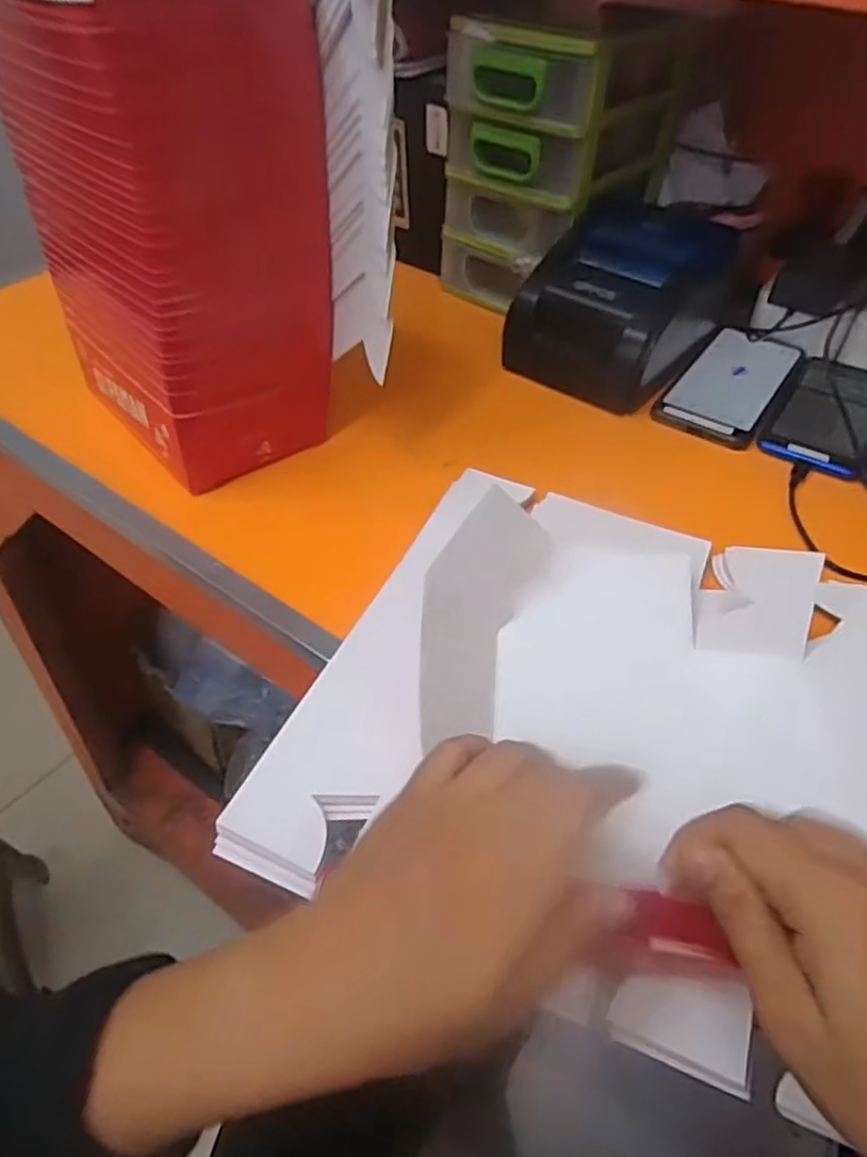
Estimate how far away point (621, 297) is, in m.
0.56
